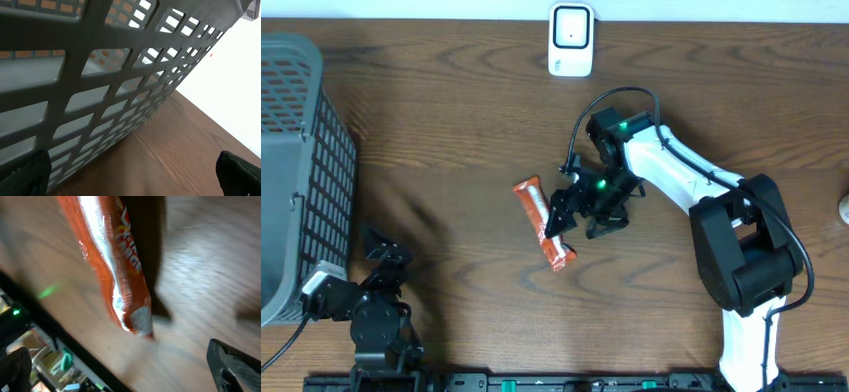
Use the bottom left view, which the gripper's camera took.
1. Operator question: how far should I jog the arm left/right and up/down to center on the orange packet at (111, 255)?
0.2 centimetres to the left; 4.8 centimetres up.
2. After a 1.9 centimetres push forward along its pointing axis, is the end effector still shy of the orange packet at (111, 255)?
Yes.
